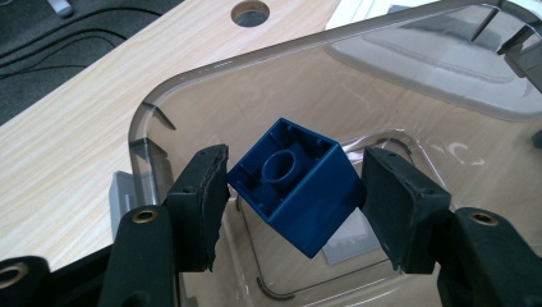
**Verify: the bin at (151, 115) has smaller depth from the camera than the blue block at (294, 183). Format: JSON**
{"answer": false}

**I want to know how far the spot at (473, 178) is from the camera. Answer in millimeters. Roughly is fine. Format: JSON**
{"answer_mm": 255}

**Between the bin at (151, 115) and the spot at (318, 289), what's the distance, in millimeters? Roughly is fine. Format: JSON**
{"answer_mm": 181}

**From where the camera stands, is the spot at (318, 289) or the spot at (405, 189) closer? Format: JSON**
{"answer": "spot at (405, 189)"}

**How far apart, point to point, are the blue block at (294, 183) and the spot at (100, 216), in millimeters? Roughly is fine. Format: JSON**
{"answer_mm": 237}

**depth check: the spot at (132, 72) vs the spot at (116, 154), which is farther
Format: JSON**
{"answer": "spot at (132, 72)"}

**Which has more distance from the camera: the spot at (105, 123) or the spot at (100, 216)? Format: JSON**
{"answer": "spot at (105, 123)"}

